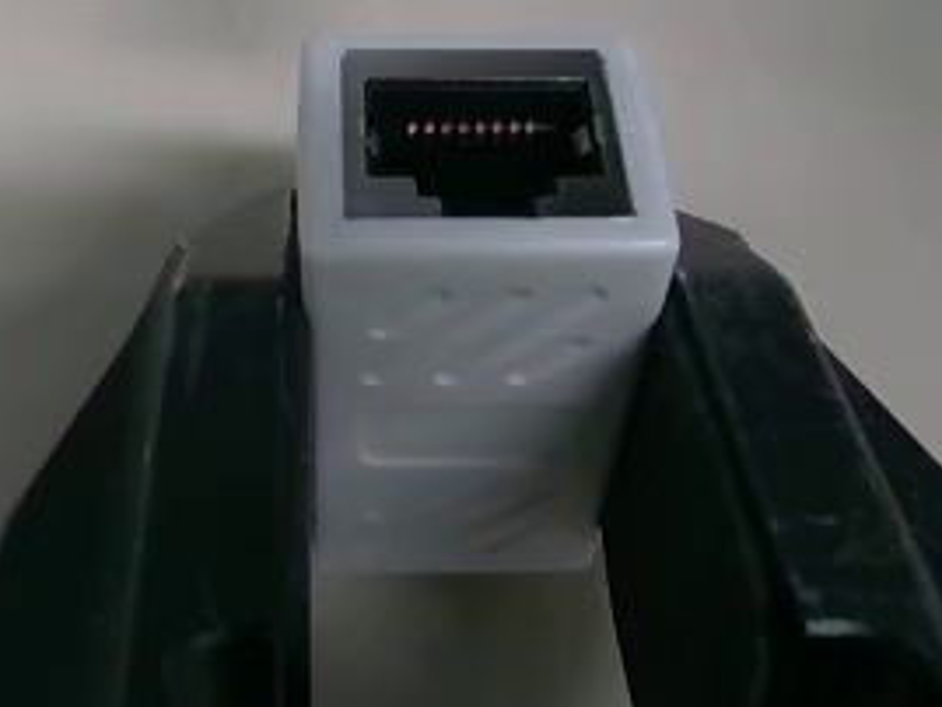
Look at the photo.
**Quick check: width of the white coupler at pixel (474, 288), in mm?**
20 mm

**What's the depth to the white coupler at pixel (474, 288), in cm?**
Somewhere near 7.6 cm.

